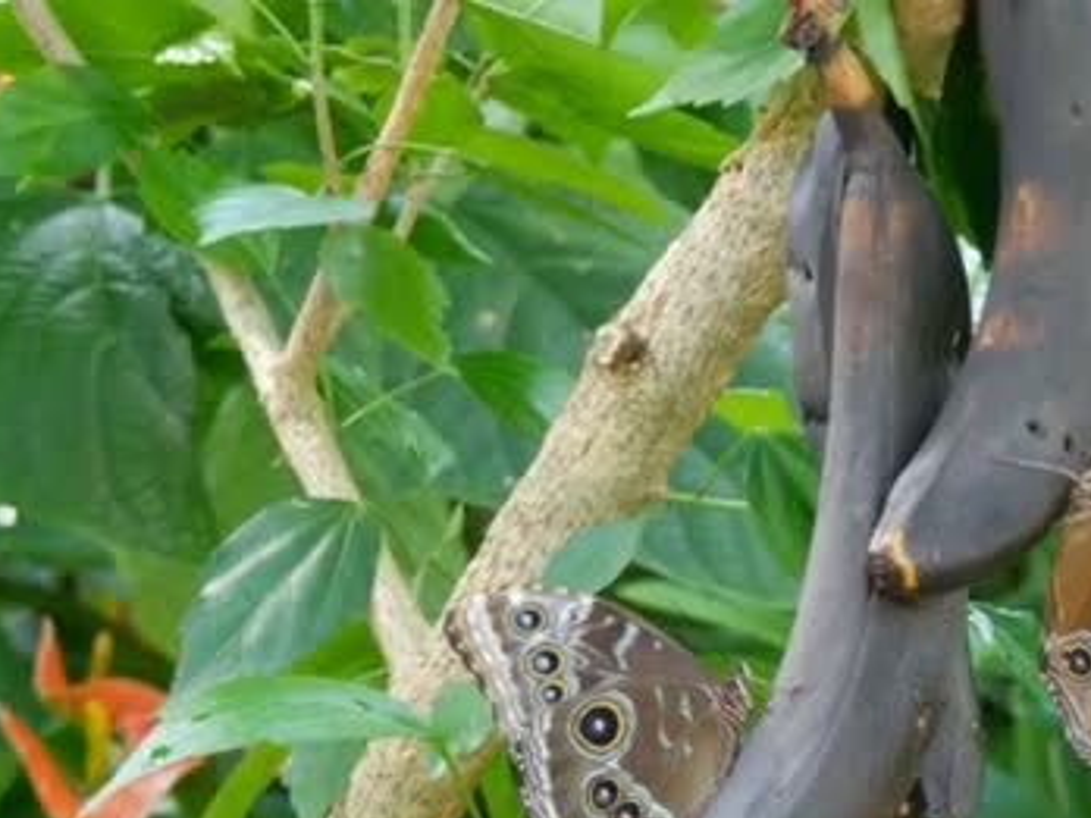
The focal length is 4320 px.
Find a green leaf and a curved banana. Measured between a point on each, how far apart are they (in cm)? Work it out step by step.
Green leaf: at (268, 719), depth ≈ 85.6 cm
Curved banana: at (841, 622), depth ≈ 76.1 cm
Gap across the image ≈ 11.5 cm
Depth gap = 85.6 - 76.1 = 9.5 cm
Distance = sqrt(gap across the image^2 + depth gap^2) = sqrt(11.5^2 + 9.5^2) = 14.9 cm
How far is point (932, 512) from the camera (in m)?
0.76
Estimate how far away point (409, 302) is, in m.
0.92
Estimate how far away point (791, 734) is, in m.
0.76
